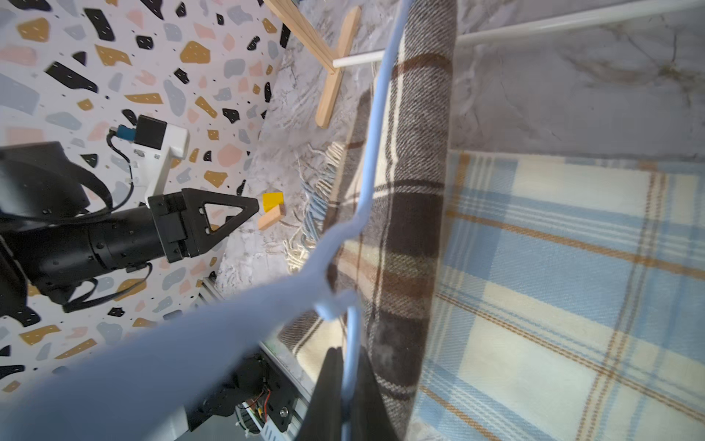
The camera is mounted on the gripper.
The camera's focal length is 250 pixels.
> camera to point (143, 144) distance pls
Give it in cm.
Around 25.6 centimeters.
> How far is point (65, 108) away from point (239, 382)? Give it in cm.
Close to 52.5 centimeters.
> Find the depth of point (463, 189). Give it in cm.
Maybe 30.7 centimeters.
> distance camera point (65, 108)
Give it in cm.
The camera is 42.0 centimeters from point (65, 108).
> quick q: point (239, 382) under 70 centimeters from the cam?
yes
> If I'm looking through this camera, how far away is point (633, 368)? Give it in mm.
Around 207 millimeters.
